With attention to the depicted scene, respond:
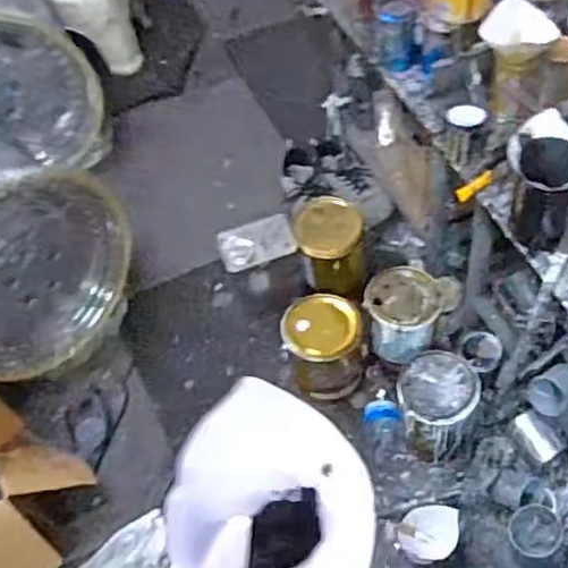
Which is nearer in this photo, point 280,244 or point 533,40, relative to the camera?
point 533,40

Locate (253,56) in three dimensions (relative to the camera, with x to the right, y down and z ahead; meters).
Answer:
(-0.063, -0.662, 2.316)

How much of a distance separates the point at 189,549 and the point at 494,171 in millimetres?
980

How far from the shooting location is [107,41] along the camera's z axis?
211.6 cm

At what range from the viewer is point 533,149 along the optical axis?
3.317 ft

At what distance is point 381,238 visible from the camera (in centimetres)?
176.3

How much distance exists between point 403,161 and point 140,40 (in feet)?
3.361

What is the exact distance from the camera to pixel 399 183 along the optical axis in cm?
164.8

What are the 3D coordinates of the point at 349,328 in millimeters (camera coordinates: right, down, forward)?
(140, 94, 1450)

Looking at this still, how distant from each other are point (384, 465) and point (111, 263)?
2.459ft

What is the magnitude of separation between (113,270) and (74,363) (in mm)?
225

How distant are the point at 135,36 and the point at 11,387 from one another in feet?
3.585

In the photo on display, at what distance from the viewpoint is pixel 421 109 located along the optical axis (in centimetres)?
129.6

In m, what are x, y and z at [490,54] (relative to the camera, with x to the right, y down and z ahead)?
(0.347, -0.374, 1.189)

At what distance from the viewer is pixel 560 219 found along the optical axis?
40.96 inches

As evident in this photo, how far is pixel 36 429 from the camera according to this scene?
5.050ft

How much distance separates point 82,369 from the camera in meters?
1.685

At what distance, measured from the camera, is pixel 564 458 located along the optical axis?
1.334 meters

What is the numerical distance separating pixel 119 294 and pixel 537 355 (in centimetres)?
96.5
